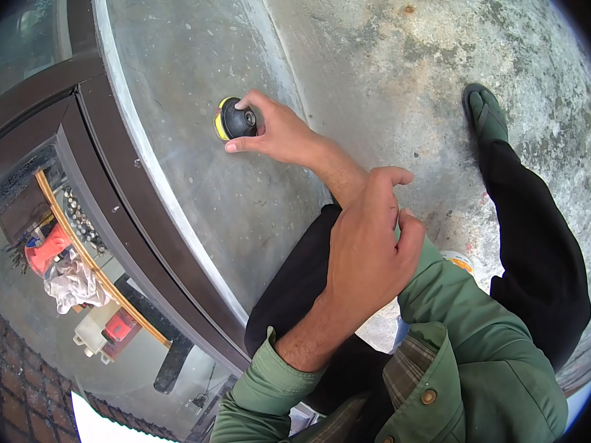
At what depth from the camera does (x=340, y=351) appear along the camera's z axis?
1.355 ft

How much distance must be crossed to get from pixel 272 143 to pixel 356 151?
0.36 meters

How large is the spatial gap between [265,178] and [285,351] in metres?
0.31

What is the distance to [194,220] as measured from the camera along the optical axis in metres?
0.28

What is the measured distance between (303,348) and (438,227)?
598 millimetres

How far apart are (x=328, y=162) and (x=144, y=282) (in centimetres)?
29.7

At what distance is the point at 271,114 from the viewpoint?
0.949ft

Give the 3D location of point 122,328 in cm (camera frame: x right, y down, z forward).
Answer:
(-45.5, 28.5, 42.5)

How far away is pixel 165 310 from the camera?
286mm

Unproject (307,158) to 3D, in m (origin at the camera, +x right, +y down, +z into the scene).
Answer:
(0.017, -0.083, 0.295)

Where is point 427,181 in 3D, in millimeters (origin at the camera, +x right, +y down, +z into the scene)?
(365, -110, 543)

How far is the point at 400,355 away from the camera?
19.5 cm

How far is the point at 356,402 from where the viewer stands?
0.909 ft

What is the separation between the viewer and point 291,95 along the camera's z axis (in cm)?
51.6

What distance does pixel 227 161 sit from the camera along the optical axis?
1.092ft

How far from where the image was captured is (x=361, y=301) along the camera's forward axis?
18.2 centimetres

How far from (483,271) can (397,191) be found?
47.0 cm
